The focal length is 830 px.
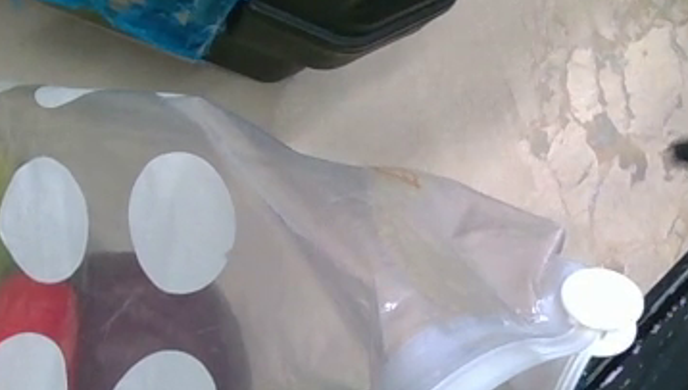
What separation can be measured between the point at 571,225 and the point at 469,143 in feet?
0.242

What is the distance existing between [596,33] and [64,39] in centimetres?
28.3

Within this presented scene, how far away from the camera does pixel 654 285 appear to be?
1.475ft

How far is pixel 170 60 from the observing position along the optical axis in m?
0.358

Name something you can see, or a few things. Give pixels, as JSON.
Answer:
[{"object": "food", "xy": [4, 387]}, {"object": "zipper", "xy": [485, 371]}]

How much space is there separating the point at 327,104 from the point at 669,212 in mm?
217

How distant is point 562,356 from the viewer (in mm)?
139

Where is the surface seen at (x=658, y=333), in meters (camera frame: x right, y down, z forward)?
(0.174, 0.076, 0.439)

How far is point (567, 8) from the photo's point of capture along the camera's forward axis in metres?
0.463

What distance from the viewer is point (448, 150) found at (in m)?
0.409

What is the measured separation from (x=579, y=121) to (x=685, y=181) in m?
0.084

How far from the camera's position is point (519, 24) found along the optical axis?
0.446 m

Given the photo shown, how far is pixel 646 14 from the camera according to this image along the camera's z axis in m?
0.490

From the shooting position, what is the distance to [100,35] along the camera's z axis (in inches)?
13.74

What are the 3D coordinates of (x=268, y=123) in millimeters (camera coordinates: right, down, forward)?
(-32, -30, 371)
